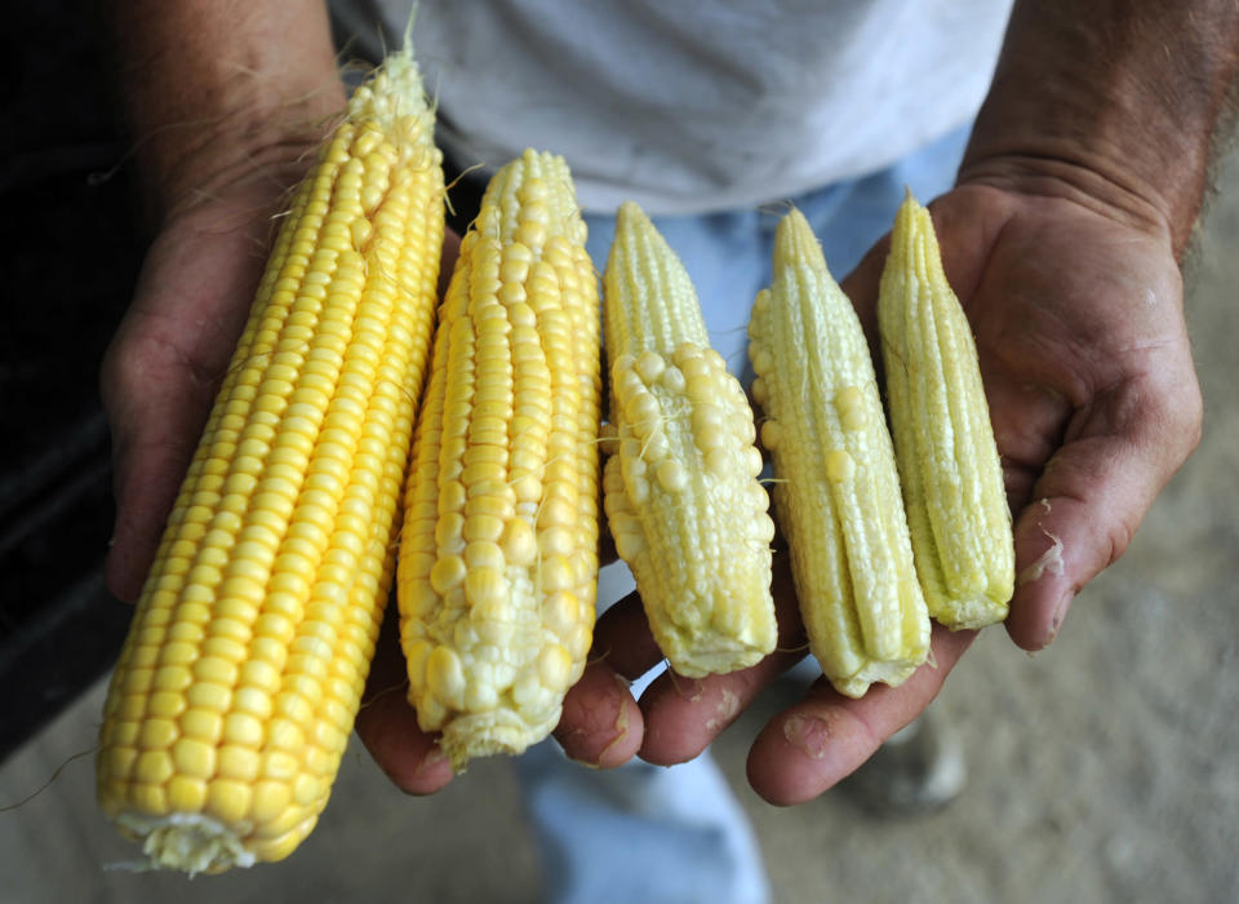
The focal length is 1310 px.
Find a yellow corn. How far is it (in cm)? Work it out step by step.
Pixel: (284, 510)
Edge pixels: (187, 865), (407, 52)
Size in pixels = √((407 − 187)² + (865 − 52)²) = 842 px
Actual size ≈ 20.0 cm
Depth = focal length × actual size / size in pixels = 1310 × 20.0 / 842 = 31.1 cm
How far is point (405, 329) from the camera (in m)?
0.358
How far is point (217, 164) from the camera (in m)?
0.419
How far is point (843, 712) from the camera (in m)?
0.339
